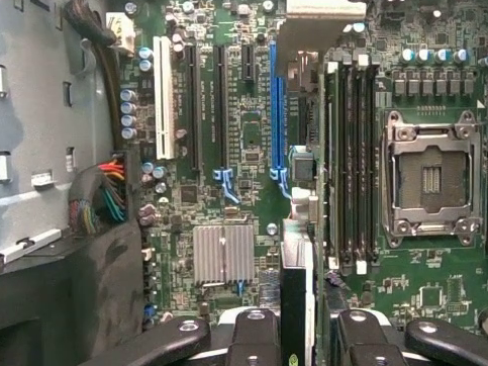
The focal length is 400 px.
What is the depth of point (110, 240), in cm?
22.8
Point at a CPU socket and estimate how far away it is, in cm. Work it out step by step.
Position in the image: (433, 179)
Endpoints: (430, 124), (430, 235)
Apparent span = 235 − 124 = 111 px
Actual span ≈ 8.3 cm
Distance from the camera = focal length × actual span ÷ apparent span = 400 × 8.3 ÷ 111 = 29.9 cm
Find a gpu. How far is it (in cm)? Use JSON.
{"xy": [295, 310], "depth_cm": 12.2}
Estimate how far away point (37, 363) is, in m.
0.172
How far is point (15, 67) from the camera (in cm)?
18.5
